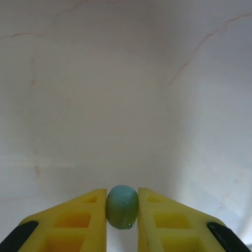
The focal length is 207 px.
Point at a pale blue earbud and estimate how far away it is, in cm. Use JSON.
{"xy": [122, 207], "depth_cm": 8.2}
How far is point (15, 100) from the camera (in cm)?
15.9
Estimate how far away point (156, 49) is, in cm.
18.7
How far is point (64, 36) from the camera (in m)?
0.159
